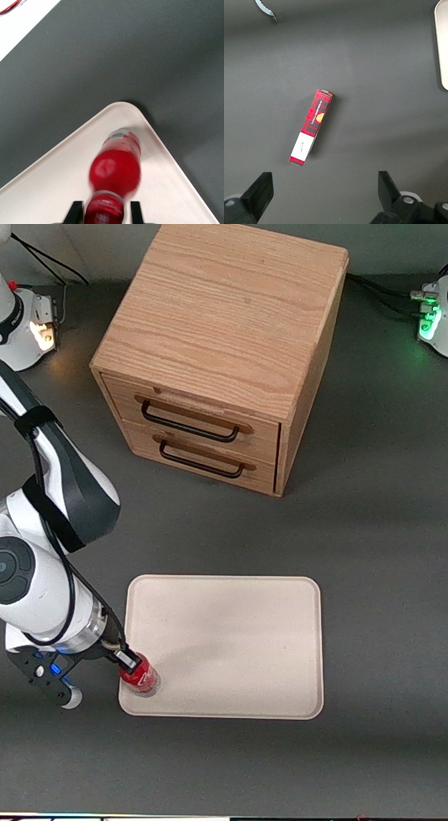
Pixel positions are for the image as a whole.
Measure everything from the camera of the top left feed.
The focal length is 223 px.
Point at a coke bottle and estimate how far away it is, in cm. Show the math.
Position in the image: (114, 171)
Edge pixels: (89, 183), (137, 188)
Size in the image = √((137 − 89)² + (188 − 183)²) = 48 px
Actual size ≈ 3.6 cm
Depth = focal length × actual size / size in the image = 223 × 3.6 / 48 = 16.7 cm
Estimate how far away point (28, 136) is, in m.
0.339
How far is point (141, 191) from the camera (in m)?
0.313
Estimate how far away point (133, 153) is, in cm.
18.7
